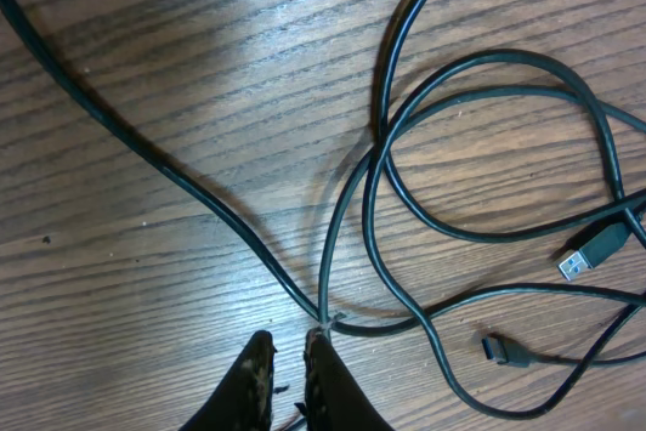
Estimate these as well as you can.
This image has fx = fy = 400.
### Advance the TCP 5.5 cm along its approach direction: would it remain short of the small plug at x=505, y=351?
yes

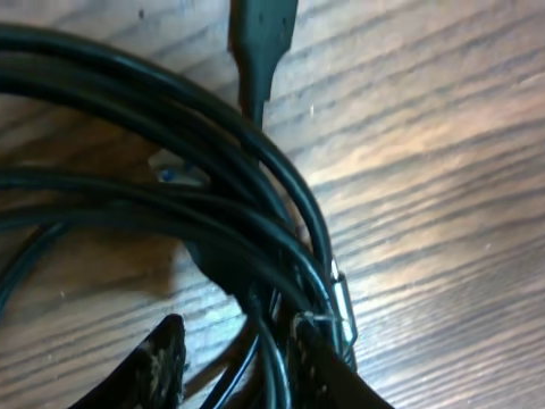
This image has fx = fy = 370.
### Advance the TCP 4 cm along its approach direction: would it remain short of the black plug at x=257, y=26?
no

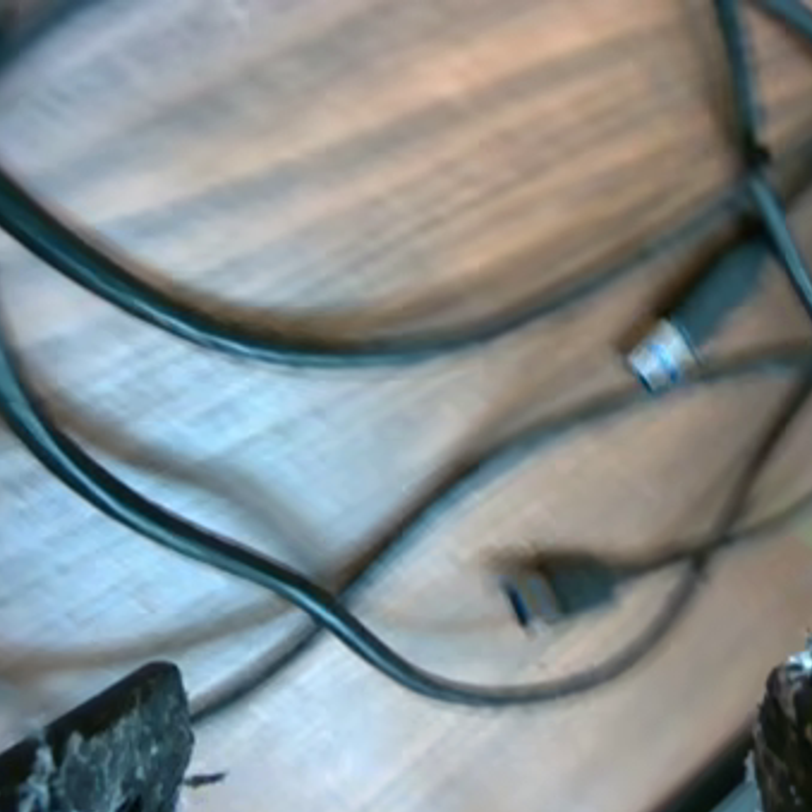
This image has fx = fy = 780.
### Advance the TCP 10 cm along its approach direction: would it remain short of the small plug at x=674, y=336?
no

